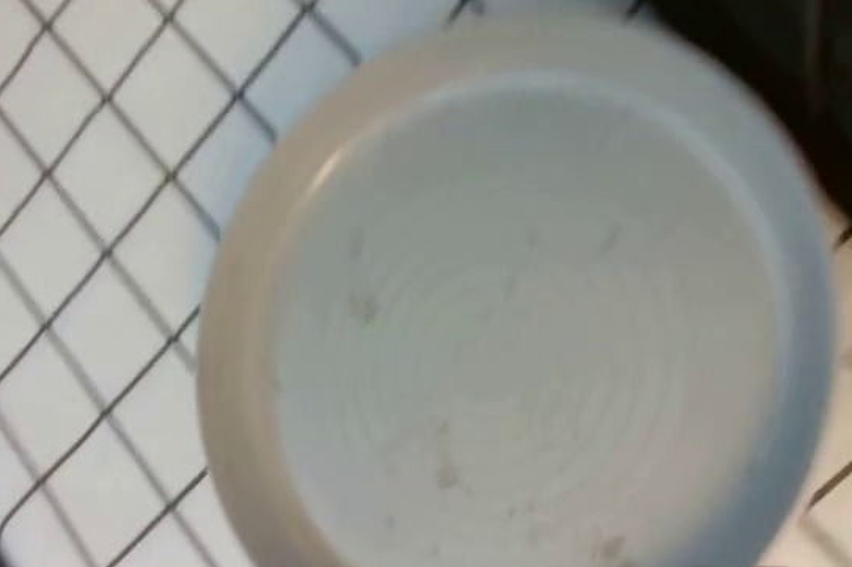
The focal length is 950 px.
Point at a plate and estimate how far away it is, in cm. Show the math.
Location: (519, 332)
Edge pixels: (197, 383), (834, 325)
Span in pixels = √((834 − 197)² + (383 − 325)²) = 640 px
Physical span ≈ 21.5 cm
Depth = focal length × physical span ÷ span in pixels = 950 × 21.5 ÷ 640 = 31.9 cm
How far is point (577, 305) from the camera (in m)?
0.316
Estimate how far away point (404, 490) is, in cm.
34.0
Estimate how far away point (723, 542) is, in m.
0.294
